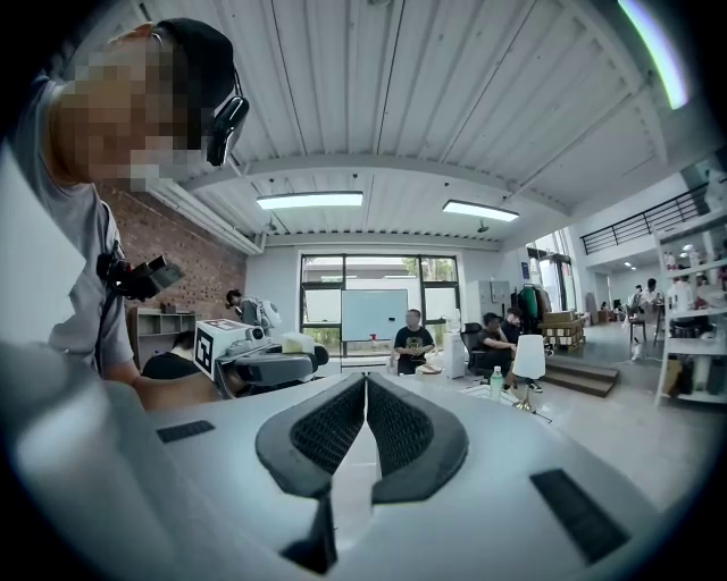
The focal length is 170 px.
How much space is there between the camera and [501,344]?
194.1 centimetres

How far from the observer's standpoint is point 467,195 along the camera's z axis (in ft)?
6.680

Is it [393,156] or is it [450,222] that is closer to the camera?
[393,156]

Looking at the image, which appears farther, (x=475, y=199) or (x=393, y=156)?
(x=475, y=199)

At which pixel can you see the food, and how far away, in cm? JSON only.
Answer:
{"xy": [297, 343], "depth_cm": 19.2}

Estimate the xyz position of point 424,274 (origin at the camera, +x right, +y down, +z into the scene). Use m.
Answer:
(1.346, -0.368, 3.668)

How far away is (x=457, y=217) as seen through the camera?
2.644 metres

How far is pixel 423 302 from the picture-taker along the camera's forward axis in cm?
356.5

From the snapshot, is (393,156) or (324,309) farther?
(324,309)

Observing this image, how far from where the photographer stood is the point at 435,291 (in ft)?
11.919

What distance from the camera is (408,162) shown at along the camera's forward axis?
58.58 inches

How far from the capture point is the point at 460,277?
11.659 feet

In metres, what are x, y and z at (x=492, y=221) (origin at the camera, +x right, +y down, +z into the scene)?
(2.412, -1.290, 2.651)

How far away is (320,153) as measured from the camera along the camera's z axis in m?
1.447

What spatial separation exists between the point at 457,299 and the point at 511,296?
4.022 ft

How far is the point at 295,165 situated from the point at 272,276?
2.338 m

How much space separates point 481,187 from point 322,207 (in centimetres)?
215.2

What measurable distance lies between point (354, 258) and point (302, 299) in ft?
4.559
